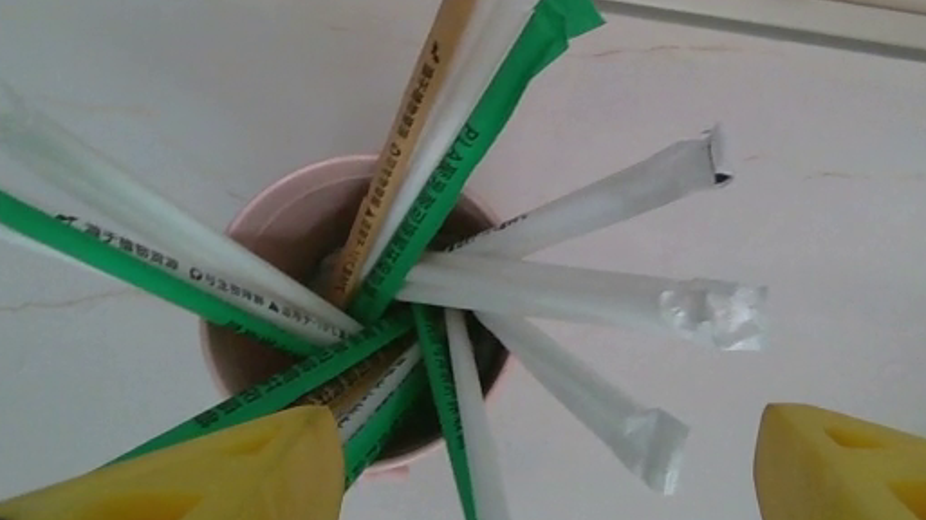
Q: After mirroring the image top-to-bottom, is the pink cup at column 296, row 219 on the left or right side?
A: left
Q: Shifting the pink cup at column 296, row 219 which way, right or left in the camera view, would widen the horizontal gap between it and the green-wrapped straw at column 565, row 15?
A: left
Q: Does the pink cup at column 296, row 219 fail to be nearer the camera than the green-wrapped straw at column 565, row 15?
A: yes
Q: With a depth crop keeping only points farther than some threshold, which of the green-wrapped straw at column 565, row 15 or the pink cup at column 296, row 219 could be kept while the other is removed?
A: the pink cup
